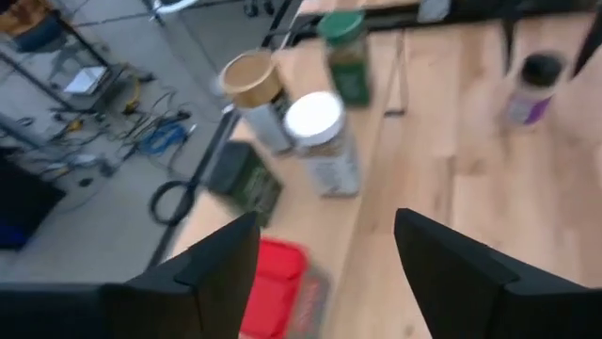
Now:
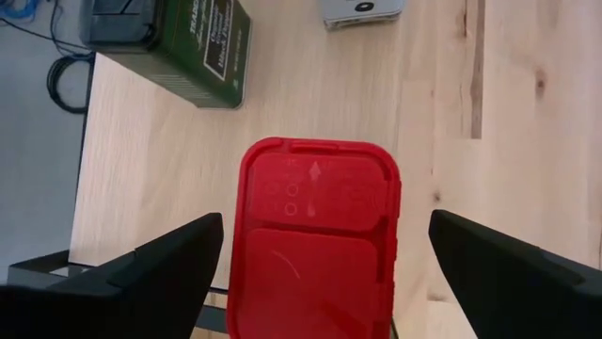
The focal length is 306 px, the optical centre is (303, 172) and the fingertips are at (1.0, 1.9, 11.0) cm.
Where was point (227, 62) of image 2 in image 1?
[263, 205]
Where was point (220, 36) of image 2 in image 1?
[260, 195]
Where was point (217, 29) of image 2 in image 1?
[259, 192]
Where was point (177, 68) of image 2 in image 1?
[237, 204]
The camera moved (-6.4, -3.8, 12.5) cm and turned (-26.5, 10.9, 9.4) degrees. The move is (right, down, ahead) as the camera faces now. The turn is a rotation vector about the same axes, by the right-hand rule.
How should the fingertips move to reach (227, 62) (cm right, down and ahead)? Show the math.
Match in image 1: (263, 205)
Lens distortion: small
Without the rotation = (263, 205) rotated by (26.5, -10.9, -9.4) degrees = (191, 69)
Shift in x = 191 − 227 = -36 px
Pixels from centre = 191 − 303 = -112 px
Depth = (focal length × move right − pixels from centre × move ahead) ÷ shift = (306 × (-6.4) − (-112) × 12.5) ÷ (-36) = (-1958.4 − (-1400)) ÷ (-36) = -558.4 ÷ (-36) = 15.5 cm
Right of the camera = (x − centre x) × depth ÷ focal length = (227 − 303) × 15.5 ÷ 306 = -3.8 cm
Down from the camera = (y − centre y) × depth ÷ focal length = (62 − 172) × 15.5 ÷ 306 = -5.6 cm
From the fingertips = (right, down, depth) − fingertips = (-3.8, -5.6, 15.5) − (1.0, 1.9, 11.0) = (-4.8, -7.5, 4.5) cm
Between the fingers? no
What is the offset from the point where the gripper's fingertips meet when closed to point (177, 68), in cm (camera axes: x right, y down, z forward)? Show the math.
Match in image 1: (237, 204)
Lens distortion: small
Without the rotation = (237, 204) rotated by (26.5, -10.9, -9.4) degrees = (161, 72)
Shift in x = 161 − 177 = -16 px
Pixels from centre = 161 − 303 = -142 px
Depth = (focal length × move right − pixels from centre × move ahead) ÷ shift = (306 × (-6.4) − (-142) × 12.5) ÷ (-16) = (-1958.4 − (-1775)) ÷ (-16) = -183.4 ÷ (-16) = 11.5 cm
Right of the camera = (x − centre x) × depth ÷ focal length = (177 − 303) × 11.5 ÷ 306 = -4.7 cm
Down from the camera = (y − centre y) × depth ÷ focal length = (68 − 172) × 11.5 ÷ 306 = -3.9 cm
From the fingertips = (right, down, depth) − fingertips = (-4.7, -3.9, 11.5) − (1.0, 1.9, 11.0) = (-5.7, -5.8, 0.5) cm
Between the fingers? no
